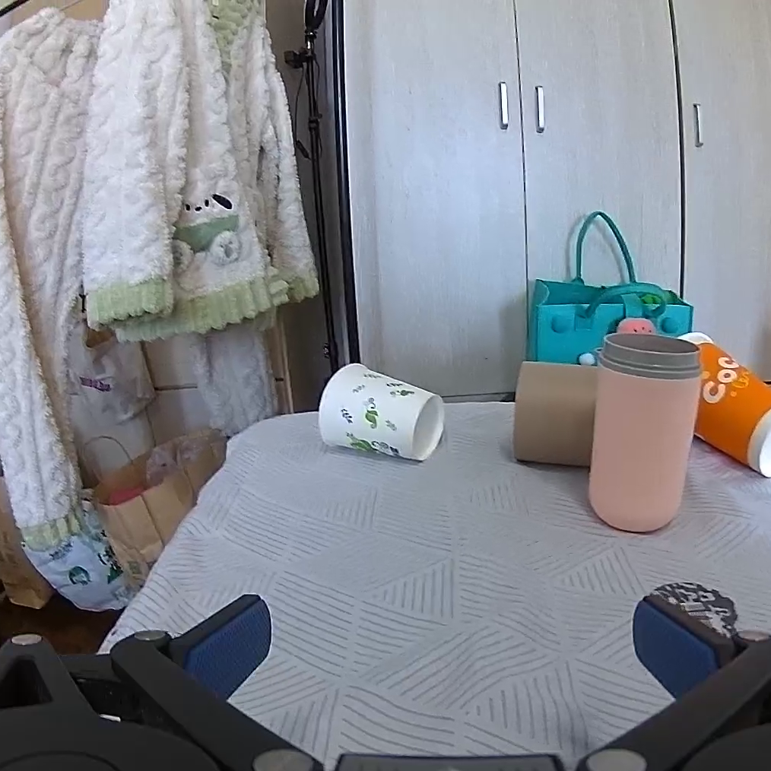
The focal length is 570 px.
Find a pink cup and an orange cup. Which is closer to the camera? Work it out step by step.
Pink cup: pixel (648, 398), depth ≈ 29.5 cm
Orange cup: pixel (744, 418), depth ≈ 39.6 cm
Compare the depths: 29.5 < 39.6
Answer: pink cup
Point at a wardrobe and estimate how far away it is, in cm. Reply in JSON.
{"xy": [496, 120], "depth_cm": 95.1}
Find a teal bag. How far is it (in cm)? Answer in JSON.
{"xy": [572, 319], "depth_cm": 92.8}
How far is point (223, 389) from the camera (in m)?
1.077
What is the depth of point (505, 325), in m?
1.125
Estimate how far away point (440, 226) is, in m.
1.032
